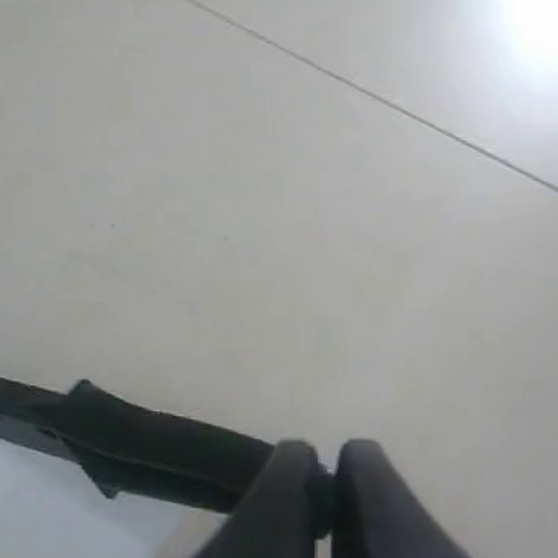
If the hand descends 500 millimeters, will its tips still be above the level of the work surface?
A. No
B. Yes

A

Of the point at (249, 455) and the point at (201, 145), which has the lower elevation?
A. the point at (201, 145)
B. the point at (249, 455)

A

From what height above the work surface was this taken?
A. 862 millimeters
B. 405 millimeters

B

